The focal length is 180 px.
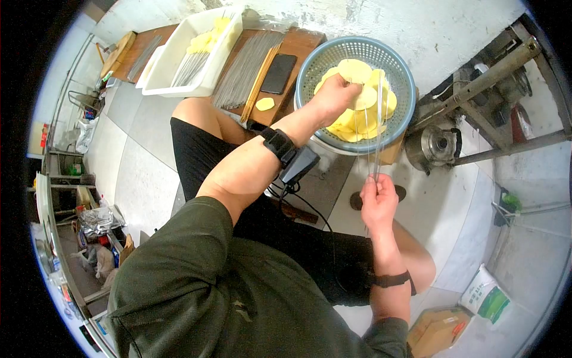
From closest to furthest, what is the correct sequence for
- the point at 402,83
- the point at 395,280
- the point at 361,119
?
the point at 395,280
the point at 402,83
the point at 361,119

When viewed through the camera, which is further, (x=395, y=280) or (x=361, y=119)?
(x=361, y=119)

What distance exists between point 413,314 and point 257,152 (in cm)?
126.8

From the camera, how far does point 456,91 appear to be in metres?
0.36

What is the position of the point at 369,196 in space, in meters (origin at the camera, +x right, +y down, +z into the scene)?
(0.120, 0.031, 0.333)

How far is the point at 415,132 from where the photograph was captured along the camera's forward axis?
2.148ft

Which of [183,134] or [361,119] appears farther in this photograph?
[361,119]

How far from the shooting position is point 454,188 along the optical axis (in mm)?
761

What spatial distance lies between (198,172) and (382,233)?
16.11 inches

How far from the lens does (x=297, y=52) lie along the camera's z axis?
0.52 meters

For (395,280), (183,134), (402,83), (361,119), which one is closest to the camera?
(395,280)

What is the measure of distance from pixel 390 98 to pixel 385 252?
1.421 ft

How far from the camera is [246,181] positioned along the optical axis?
271mm

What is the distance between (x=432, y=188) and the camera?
772 millimetres

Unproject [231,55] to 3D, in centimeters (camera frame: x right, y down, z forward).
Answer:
(-28.1, -46.6, 52.7)

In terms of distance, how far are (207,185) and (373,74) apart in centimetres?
53.0

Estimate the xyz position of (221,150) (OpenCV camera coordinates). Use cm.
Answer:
(-19.5, -6.8, 38.7)

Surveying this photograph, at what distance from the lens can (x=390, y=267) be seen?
31.3cm

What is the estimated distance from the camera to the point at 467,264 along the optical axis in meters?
0.74

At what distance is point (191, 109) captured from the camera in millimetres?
334

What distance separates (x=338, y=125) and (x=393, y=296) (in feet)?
1.58

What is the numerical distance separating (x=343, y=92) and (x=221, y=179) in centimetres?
24.7
